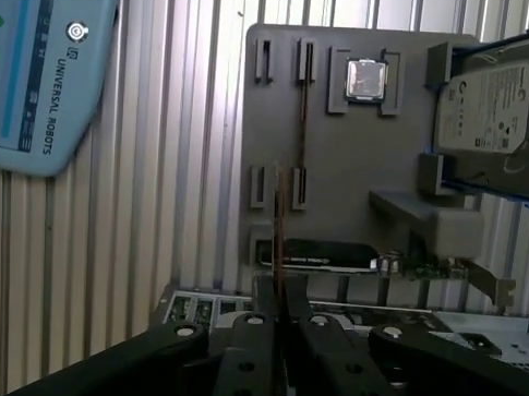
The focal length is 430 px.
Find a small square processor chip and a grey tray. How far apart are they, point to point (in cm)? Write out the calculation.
Small square processor chip: pixel (367, 80), depth ≈ 36.9 cm
Grey tray: pixel (332, 179), depth ≈ 38.8 cm
Gap across the image ≈ 8.9 cm
Depth gap = 38.8 - 36.9 = 1.9 cm
Total distance = √(gap across the image² + depth gap²) = √(8.9² + 1.9²) = 9.1 cm
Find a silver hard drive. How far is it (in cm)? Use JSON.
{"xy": [490, 106], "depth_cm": 30.3}
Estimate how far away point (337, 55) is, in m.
0.370
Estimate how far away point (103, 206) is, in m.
0.395
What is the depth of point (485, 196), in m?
0.400
